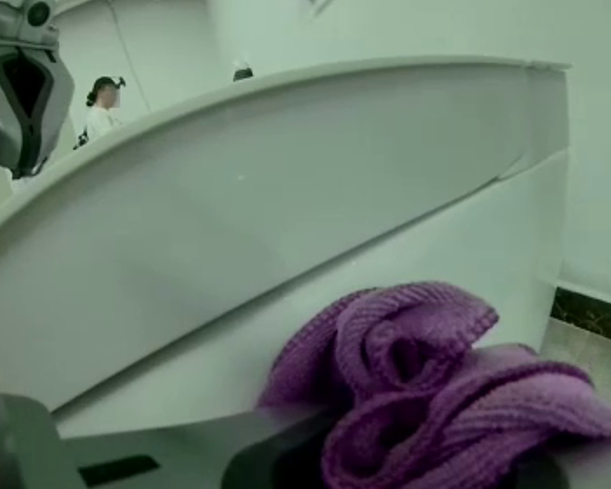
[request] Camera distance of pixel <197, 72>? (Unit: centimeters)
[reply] 245.3 centimeters
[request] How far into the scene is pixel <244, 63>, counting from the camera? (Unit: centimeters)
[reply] 171.5 centimeters
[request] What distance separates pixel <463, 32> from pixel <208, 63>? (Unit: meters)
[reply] 2.758 meters
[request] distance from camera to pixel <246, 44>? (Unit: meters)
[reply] 1.603 meters
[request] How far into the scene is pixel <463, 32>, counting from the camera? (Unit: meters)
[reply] 0.400 meters
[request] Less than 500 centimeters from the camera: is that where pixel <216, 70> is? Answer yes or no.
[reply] yes
